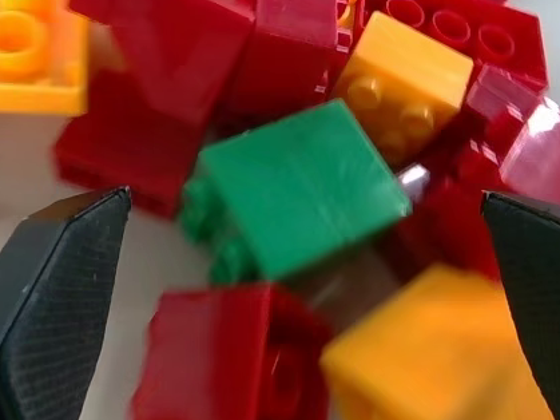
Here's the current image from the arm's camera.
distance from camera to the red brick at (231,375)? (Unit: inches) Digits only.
3.8
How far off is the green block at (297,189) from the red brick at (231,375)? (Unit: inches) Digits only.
1.5
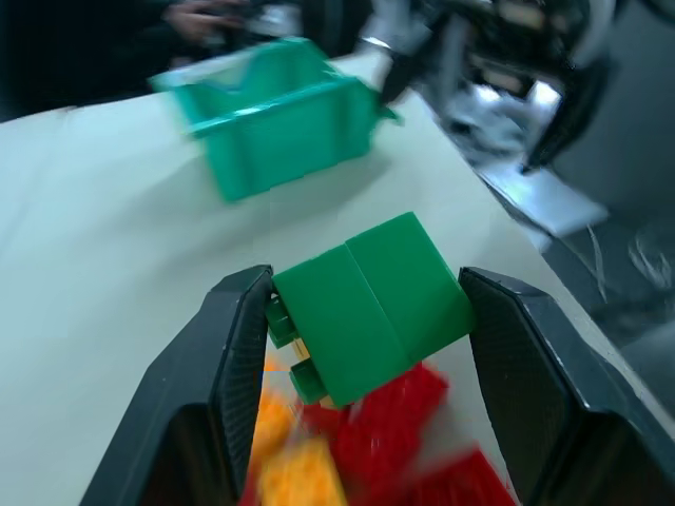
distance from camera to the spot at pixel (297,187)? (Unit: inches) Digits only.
15.0
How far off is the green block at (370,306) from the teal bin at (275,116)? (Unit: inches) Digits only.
10.2
